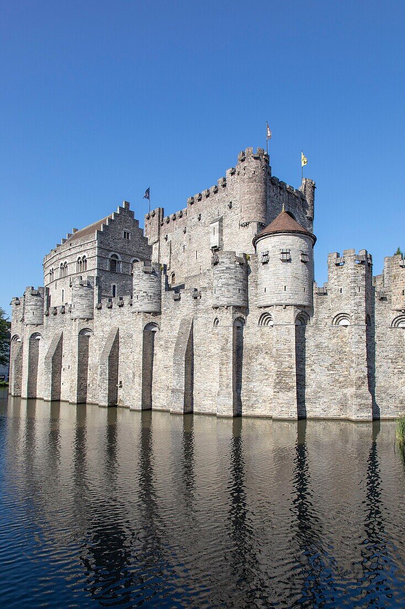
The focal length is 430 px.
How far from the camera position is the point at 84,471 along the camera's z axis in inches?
572

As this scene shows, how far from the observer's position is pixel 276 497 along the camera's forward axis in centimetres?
1201

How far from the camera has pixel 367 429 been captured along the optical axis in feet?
69.5

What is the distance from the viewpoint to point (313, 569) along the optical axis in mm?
8383

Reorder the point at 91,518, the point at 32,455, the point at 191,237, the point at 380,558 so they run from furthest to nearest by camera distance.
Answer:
the point at 191,237 → the point at 32,455 → the point at 91,518 → the point at 380,558

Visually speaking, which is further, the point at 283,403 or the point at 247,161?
the point at 247,161

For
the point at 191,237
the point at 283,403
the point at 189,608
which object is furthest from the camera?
the point at 191,237

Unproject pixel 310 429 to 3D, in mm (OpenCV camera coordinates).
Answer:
(5402, 6215, 21422)

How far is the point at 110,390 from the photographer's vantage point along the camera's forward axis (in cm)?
3284

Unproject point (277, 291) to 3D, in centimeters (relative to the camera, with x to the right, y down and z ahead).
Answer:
(436, -76, 2512)

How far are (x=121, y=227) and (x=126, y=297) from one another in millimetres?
14596

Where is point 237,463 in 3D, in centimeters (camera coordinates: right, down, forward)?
(125, 561, 1516)

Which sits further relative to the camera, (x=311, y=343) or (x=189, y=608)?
(x=311, y=343)

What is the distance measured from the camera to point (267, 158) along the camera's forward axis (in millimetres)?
36906

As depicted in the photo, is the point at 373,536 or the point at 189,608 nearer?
the point at 189,608

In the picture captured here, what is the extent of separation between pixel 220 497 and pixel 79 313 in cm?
2742

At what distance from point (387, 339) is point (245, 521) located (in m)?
17.8

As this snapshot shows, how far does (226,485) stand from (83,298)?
27005 millimetres

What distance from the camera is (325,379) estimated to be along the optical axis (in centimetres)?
2478

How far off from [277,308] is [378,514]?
1509 centimetres

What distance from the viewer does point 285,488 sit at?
12.7m

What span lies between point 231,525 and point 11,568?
15.9 ft

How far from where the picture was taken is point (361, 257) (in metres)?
24.7
